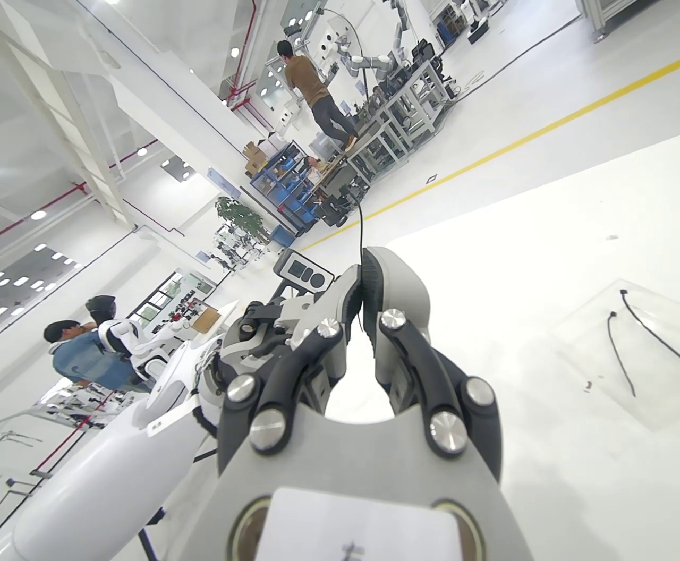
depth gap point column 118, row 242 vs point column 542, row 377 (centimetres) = 508
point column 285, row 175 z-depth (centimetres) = 439
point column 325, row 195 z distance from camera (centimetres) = 418
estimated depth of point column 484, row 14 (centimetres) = 467
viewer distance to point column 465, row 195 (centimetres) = 195
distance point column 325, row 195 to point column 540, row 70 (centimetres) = 315
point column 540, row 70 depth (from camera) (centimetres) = 255
